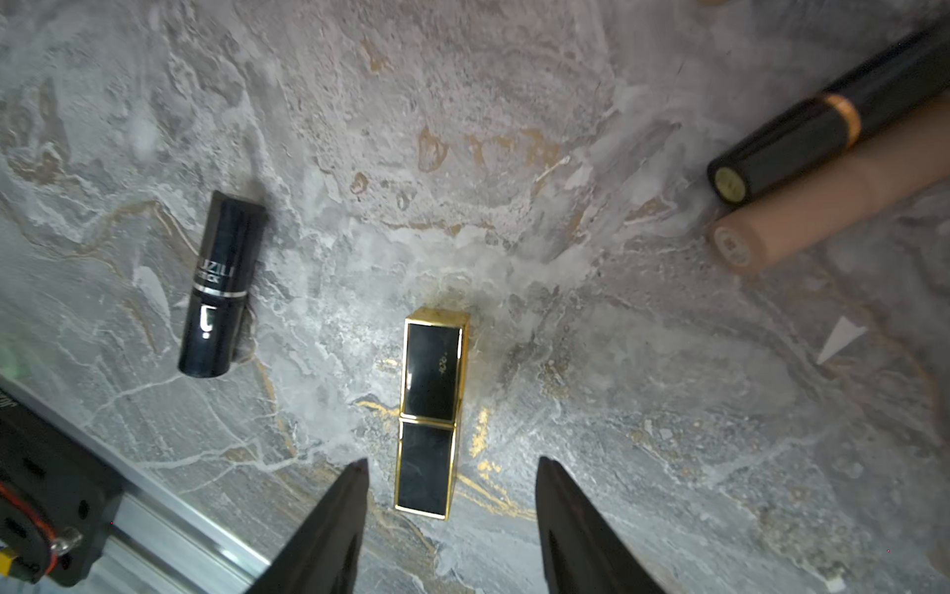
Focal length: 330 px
How should I move, left or right, to get my gripper in line with the round black lipstick located at (220, 282)?
=> left
Should the end effector go left or right so it's aligned with the square black-and-gold lipstick located at (434, 411)?
=> left
How far past the fingertips, in the pointing direction, is the round black lipstick located at (220, 282)? Use centimeters. Round it. Leave out the unit.
=> 6
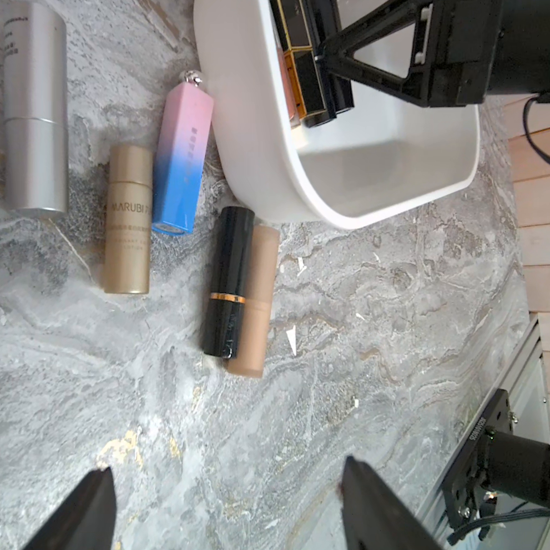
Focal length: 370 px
How should I move, left or right, to get my gripper in line with the silver tube located at (35, 107)?
=> left
Should the end effector go left or right so it's aligned with the gold tube located at (128, 217)?
=> left
How far past the fingertips, in the pointing direction, is the gold tube located at (128, 217)? Use centimeters. Round it. Leave out the unit.
=> 9
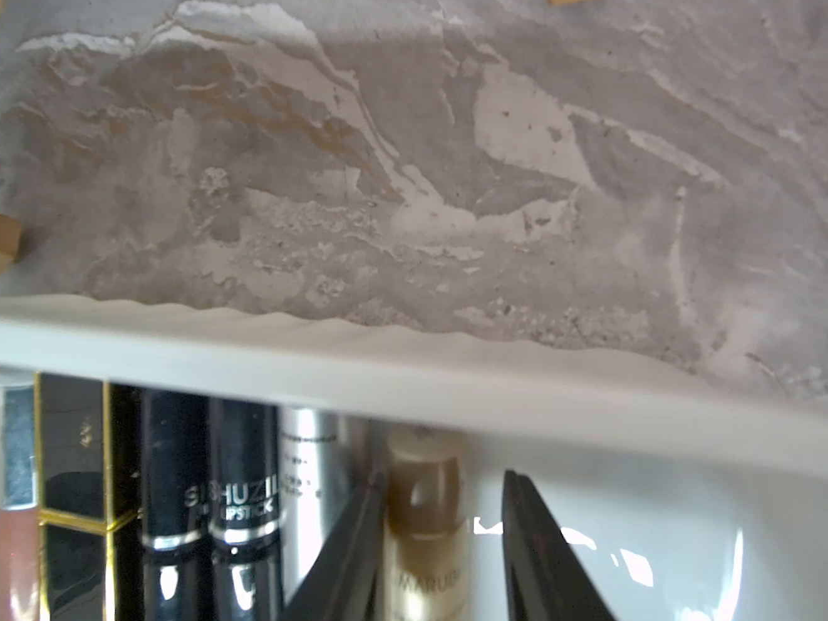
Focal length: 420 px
How should I move, left or right, to get my gripper in line with the gold lipstick located at (423, 516)?
=> left
